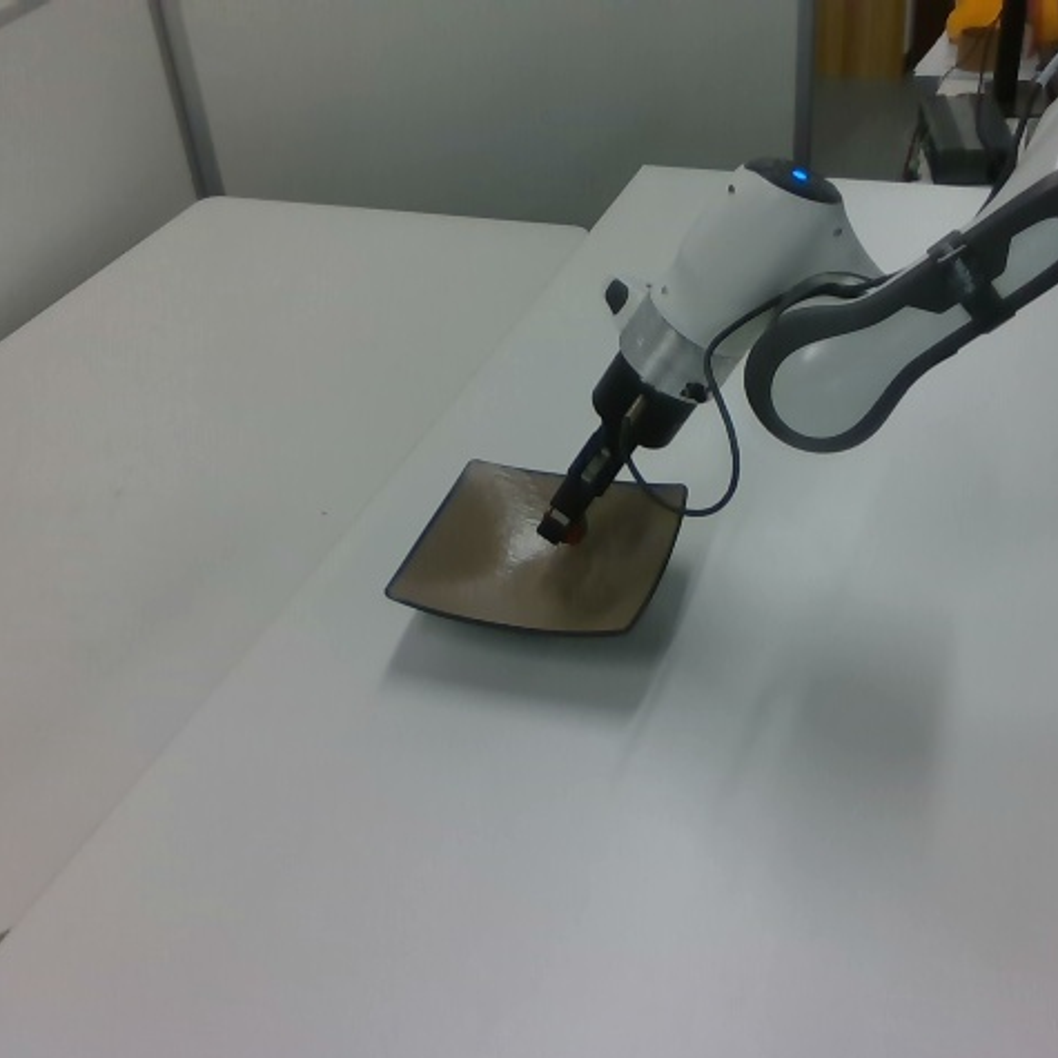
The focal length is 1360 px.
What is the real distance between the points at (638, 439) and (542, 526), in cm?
12.8
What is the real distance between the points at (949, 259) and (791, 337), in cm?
11.0
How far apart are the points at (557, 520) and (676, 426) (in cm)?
13.1
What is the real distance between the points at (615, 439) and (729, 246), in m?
0.180
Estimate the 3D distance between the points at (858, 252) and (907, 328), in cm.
11.3
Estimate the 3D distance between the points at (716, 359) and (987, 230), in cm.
22.4
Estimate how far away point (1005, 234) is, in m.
0.839
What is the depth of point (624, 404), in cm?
103.4
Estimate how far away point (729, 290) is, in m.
0.958
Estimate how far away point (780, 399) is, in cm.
89.9
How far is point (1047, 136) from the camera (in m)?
0.854
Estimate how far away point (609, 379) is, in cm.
104.4
